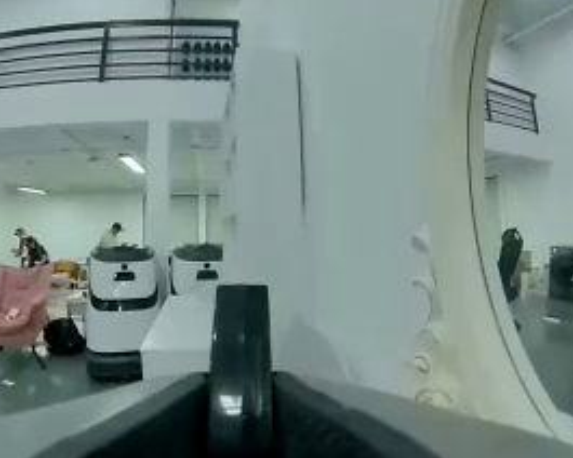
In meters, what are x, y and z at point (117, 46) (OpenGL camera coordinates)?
(-1.968, 2.203, -3.252)

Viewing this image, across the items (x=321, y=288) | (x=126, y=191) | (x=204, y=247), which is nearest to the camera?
(x=321, y=288)

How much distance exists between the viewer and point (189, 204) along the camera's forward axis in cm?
495.9

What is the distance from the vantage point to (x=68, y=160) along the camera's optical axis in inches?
164.44

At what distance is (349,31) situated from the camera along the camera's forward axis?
797 mm

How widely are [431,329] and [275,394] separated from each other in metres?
0.386

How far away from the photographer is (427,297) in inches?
17.20

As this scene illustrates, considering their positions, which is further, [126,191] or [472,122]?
[126,191]

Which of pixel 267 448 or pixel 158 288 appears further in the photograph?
pixel 158 288

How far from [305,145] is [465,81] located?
856mm

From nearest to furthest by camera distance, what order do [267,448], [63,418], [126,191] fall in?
[63,418] → [267,448] → [126,191]

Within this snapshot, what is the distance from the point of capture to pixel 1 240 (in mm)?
4560

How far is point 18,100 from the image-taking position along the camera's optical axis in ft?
9.519

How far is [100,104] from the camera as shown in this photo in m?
3.120

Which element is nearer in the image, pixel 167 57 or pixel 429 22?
pixel 429 22

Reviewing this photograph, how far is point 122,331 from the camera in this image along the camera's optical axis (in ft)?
7.350

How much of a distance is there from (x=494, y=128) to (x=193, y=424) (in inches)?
17.57

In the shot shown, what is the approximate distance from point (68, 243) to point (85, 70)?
305.3 cm

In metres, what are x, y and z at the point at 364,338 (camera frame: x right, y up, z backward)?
(0.187, -0.258, -0.758)

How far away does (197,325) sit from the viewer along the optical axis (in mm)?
1410

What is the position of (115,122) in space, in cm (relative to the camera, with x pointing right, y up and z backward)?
(-184.7, 117.8, -315.3)

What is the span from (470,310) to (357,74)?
63.4 cm

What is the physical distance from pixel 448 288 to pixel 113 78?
3.974m
